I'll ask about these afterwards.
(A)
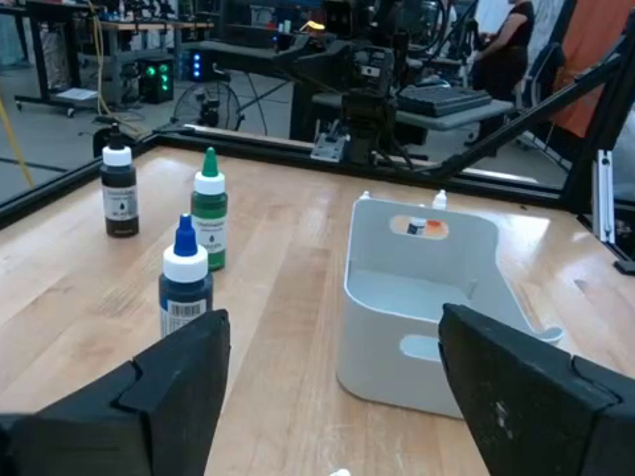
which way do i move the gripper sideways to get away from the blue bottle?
Right.
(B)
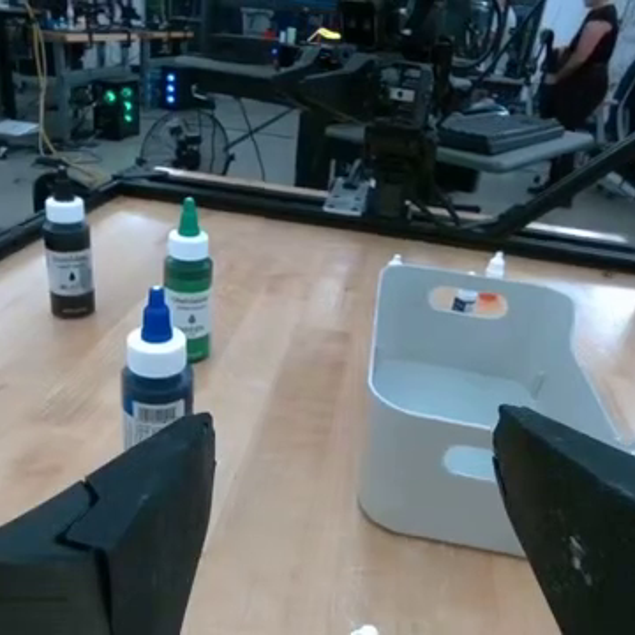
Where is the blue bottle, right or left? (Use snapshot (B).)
Left.
